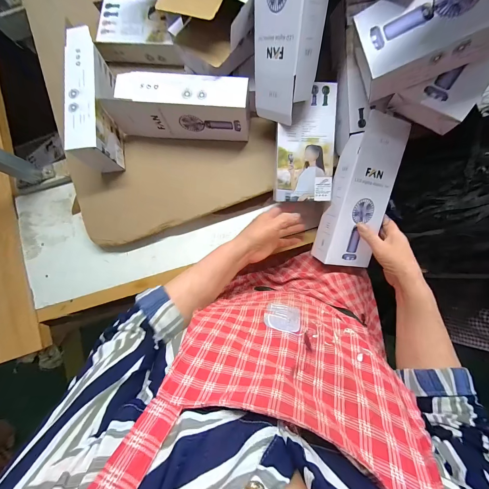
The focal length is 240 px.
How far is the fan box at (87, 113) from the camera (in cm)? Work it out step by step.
Edge pixels: (85, 25), (96, 170)
Physical size ≈ 26.7 cm
Apparent size = √((96 - 85)² + (170 - 25)²) = 145 px
Depth = focal length · physical size / apparent size = 240 · 26.7 / 145 = 44.2 cm
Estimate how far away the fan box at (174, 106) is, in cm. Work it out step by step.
Edge pixels: (99, 101), (248, 110)
Physical size ≈ 26.9 cm
Apparent size = √((248 - 99)² + (110 - 101)²) = 149 px
Depth = focal length · physical size / apparent size = 240 · 26.9 / 149 = 43.3 cm
